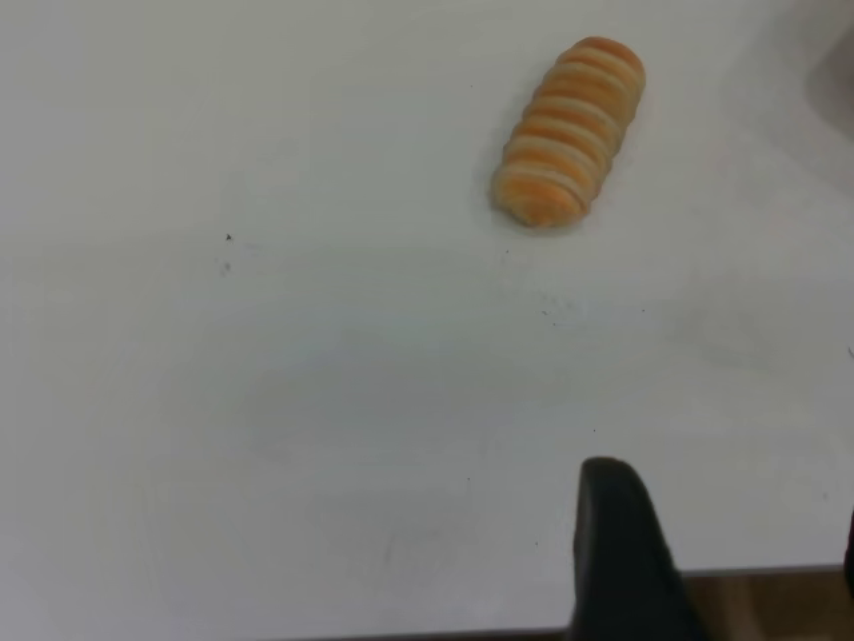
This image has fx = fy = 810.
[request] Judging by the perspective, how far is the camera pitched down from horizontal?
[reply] 62 degrees
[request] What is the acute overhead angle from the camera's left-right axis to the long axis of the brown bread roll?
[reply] 64 degrees
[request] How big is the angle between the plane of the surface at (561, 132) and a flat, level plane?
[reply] 9 degrees
